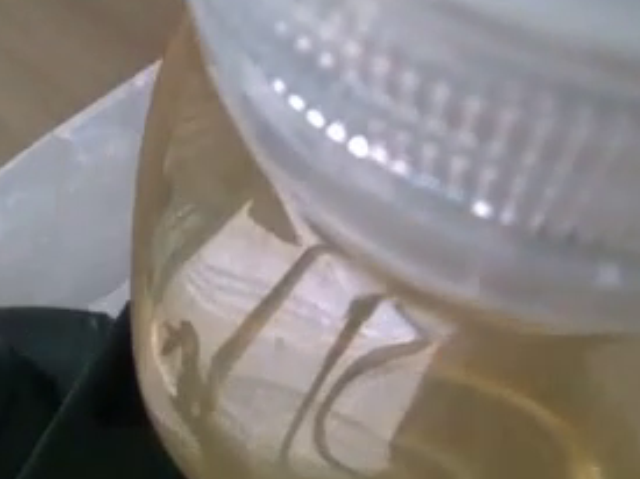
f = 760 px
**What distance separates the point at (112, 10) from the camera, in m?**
0.422 m

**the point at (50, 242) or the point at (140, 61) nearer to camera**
The point at (50, 242)

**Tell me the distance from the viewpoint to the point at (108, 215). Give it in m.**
0.281 m

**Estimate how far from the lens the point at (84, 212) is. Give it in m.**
0.280 m

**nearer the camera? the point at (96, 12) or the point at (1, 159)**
The point at (1, 159)

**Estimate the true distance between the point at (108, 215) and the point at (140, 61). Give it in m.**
0.137 m

